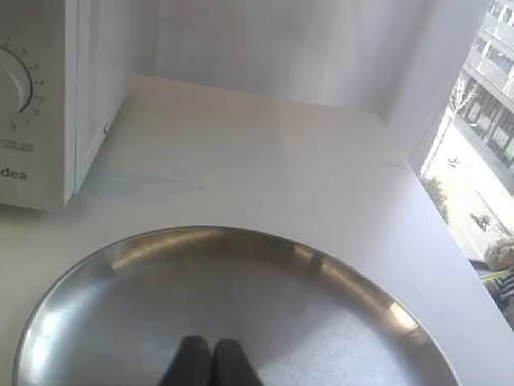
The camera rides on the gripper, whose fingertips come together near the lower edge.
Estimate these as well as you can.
The gripper must shift which way to line up with the tray at (353, 367), left or right?
right
What is the remaining forward travel for the fingers to reach the tray at (353, 367)?
about 19.1 cm
